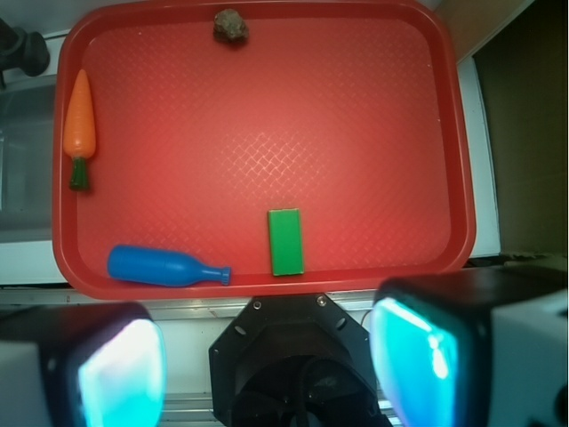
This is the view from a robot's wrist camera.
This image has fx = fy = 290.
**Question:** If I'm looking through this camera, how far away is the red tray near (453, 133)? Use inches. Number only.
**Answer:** 11.7

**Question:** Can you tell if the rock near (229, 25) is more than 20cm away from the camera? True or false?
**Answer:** True.

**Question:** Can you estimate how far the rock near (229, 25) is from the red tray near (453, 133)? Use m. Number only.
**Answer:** 0.255

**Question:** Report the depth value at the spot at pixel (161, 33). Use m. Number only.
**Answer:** 0.302

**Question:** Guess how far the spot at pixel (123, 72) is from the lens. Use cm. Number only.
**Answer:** 29.8

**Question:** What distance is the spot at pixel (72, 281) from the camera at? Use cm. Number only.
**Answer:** 27.3

